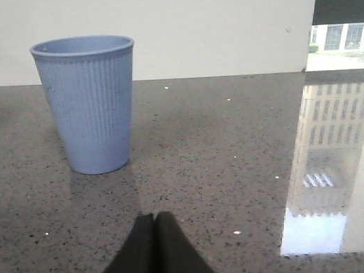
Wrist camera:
Operator: Can you tell how far the cup located at (88, 101) is from the camera?
(A) 261 millimetres (B) 119 millimetres (C) 54 millimetres (D) 25 millimetres
Robot: A
Operator: Is the cup located at (88, 101) left or right of the gripper, and by how much?
(A) right by 51 millimetres (B) left by 51 millimetres
Robot: B
Operator: Give the vertical distance between the gripper's pointing direction and the cup located at (88, 101) in the hand-mounted camera view.
Robot: up by 11 millimetres
